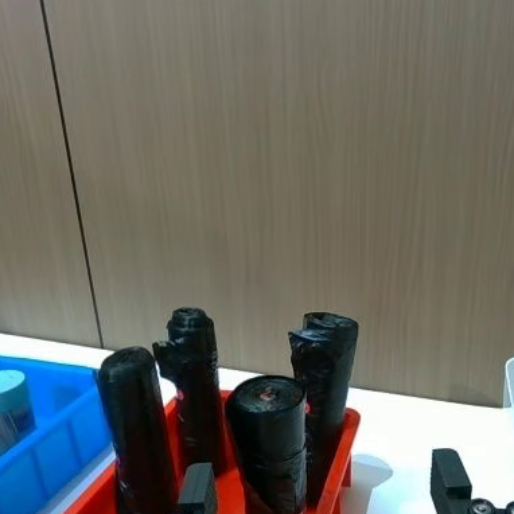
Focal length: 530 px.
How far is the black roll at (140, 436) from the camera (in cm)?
36.0
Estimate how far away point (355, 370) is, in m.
0.657
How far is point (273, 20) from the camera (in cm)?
54.1
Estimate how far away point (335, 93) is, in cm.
54.8
